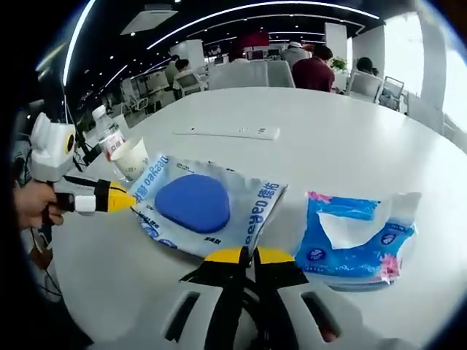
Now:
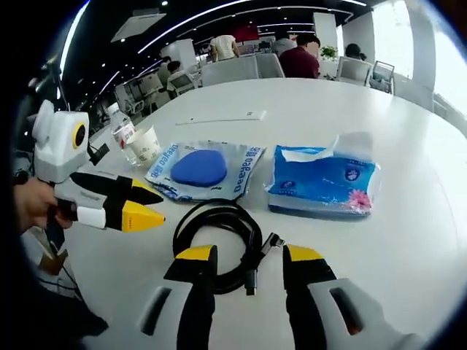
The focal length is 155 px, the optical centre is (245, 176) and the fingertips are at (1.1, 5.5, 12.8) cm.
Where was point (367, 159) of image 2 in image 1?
[408, 223]
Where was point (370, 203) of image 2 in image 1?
[398, 268]
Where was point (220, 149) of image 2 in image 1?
[222, 177]
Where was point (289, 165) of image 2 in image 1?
[324, 233]
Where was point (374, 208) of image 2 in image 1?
[402, 274]
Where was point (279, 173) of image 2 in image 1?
[309, 241]
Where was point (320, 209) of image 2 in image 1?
[347, 283]
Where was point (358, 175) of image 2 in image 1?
[394, 238]
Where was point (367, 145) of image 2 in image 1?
[413, 207]
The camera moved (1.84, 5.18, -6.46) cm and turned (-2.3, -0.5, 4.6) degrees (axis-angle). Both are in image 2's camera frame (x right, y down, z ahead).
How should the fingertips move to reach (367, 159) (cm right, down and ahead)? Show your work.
Match in image 1: (408, 223)
Lens distortion: too large to triangulate
Depth by eye ~ 14.7 cm
Right of the camera ~ 15.1 cm
Down from the camera ~ -2.2 cm
From the fingertips = (right, down, depth) - fingertips = (15.1, -2.2, 14.7) - (1.1, 5.5, 12.8) = (14.0, -7.7, 1.9) cm
Between the fingers? no
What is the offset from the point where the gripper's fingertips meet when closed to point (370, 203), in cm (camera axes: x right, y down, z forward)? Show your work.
Match in image 1: (398, 268)
Lens distortion: too large to triangulate
Depth by eye ~ 15.0 cm
Right of the camera ~ 16.2 cm
Down from the camera ~ 3.4 cm
From the fingertips = (right, down, depth) - fingertips = (16.2, 3.4, 15.0) - (1.1, 5.5, 12.8) = (15.1, -2.1, 2.2) cm
Between the fingers? no
